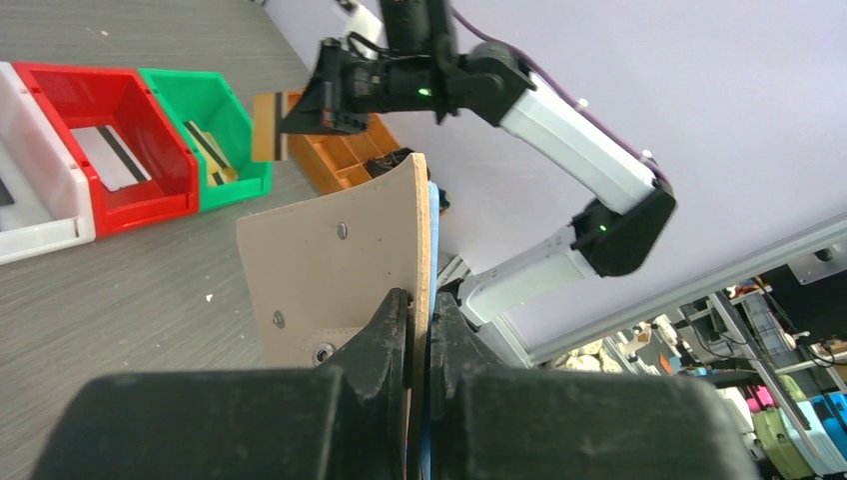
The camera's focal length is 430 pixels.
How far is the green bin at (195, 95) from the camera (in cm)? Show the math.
Physical size ≈ 18.5 cm
Opposite edges: (184, 71), (241, 200)
Size in pixels = sqrt((241 - 184)^2 + (200 - 71)^2) = 141 px
Distance from the camera = focal length * physical size / size in pixels = 430 * 18.5 / 141 = 56.4 cm
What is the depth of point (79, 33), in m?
0.578
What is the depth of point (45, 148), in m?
0.412
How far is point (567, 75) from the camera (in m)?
0.779
